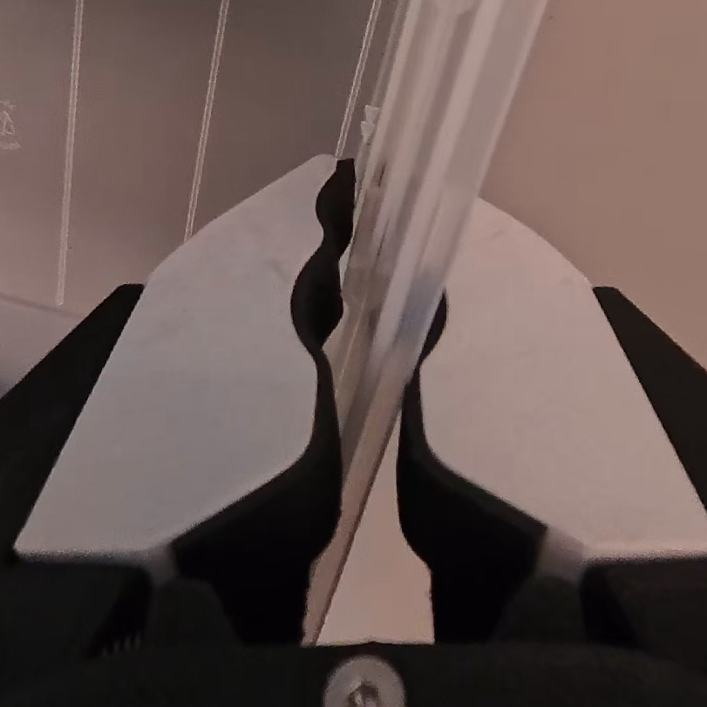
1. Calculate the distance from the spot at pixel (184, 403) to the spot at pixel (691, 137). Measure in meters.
Approx. 0.139 metres.
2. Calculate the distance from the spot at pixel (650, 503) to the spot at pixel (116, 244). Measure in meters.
Approx. 0.164 metres.
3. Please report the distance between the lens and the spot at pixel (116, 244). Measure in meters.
Approx. 0.197 metres.
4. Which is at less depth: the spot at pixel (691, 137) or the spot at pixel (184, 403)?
The spot at pixel (184, 403).
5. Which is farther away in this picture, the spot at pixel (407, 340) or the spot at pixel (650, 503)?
The spot at pixel (407, 340).
